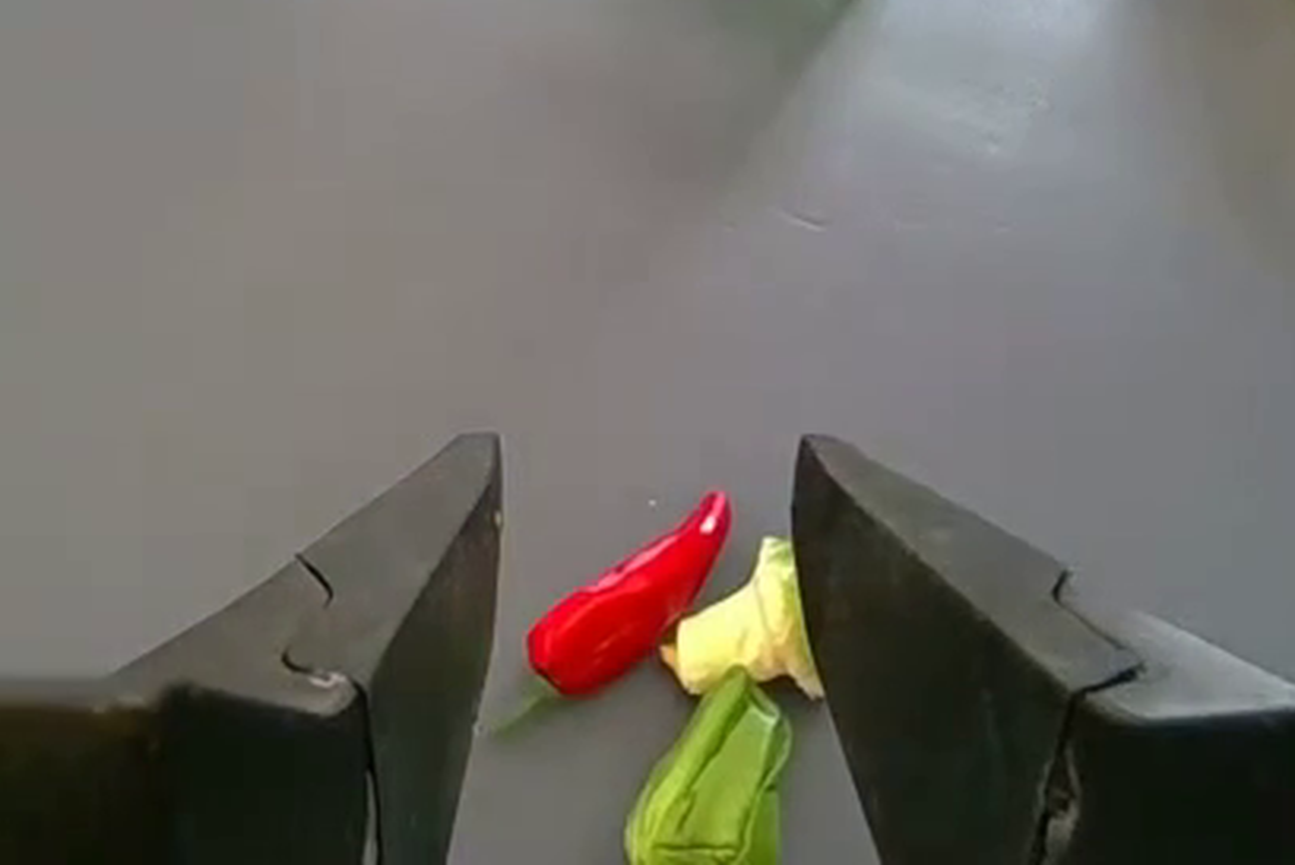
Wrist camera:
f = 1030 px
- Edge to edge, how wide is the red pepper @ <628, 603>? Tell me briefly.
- The breadth of the red pepper @ <628, 603> is about 1.5 centimeters.
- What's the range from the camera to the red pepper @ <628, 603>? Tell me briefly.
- The distance from the camera to the red pepper @ <628, 603> is 18.5 centimeters.
